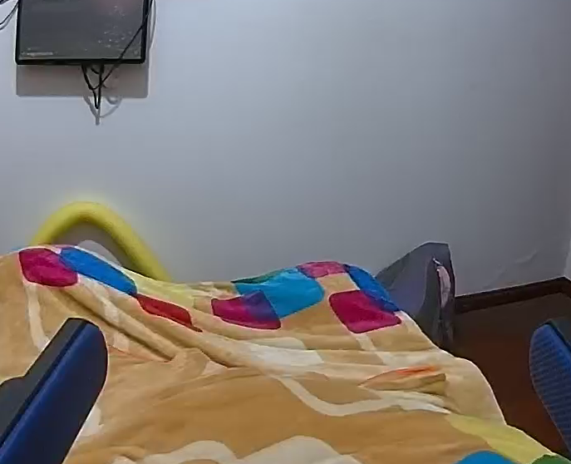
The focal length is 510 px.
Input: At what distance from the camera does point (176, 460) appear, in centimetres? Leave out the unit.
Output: 48
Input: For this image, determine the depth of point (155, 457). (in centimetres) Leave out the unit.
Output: 48
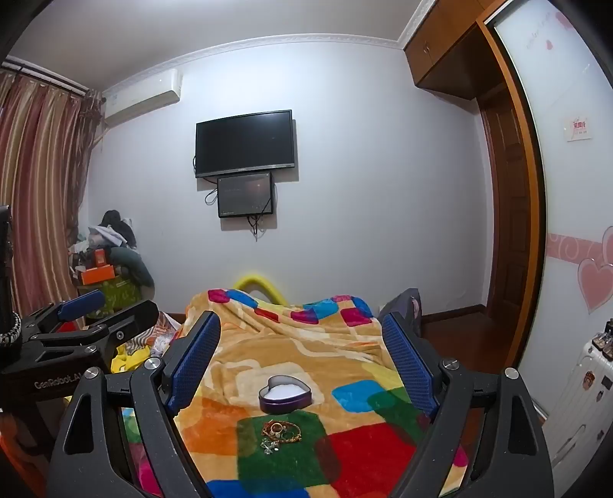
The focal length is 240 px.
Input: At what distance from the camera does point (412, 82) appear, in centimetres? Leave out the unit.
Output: 146
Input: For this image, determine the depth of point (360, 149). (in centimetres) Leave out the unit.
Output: 158
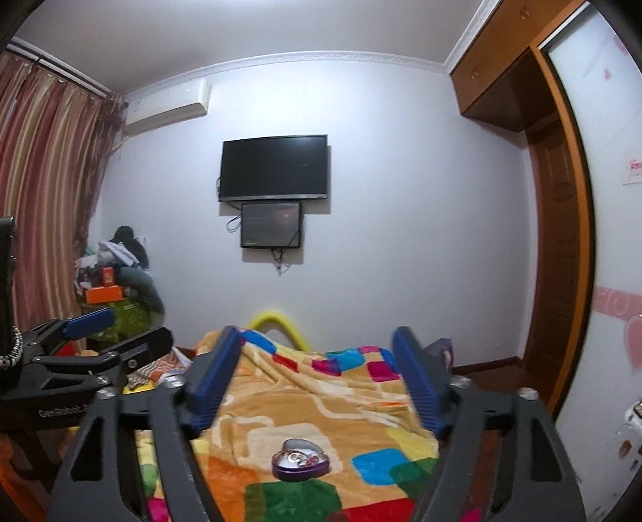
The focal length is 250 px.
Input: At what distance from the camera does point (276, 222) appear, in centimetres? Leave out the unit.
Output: 156
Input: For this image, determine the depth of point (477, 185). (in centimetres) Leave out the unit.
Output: 158
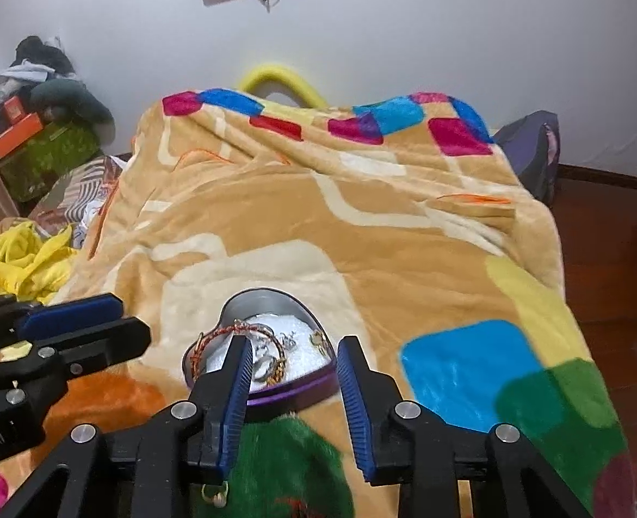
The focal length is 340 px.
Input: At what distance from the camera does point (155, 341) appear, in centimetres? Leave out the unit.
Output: 26
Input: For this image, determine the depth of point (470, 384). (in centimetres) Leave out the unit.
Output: 20
